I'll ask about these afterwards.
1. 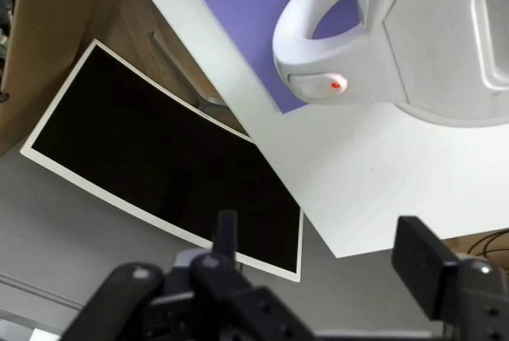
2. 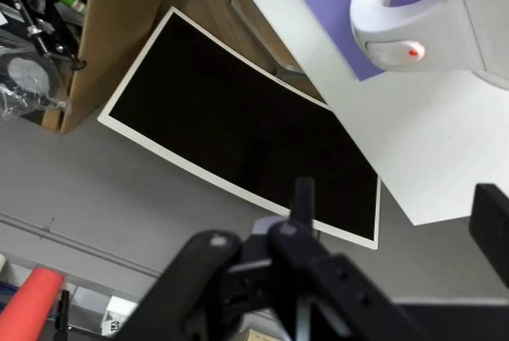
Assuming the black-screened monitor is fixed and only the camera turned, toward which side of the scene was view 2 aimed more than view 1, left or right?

left

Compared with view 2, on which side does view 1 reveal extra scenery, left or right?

right

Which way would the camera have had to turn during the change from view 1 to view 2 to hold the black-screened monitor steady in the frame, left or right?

right

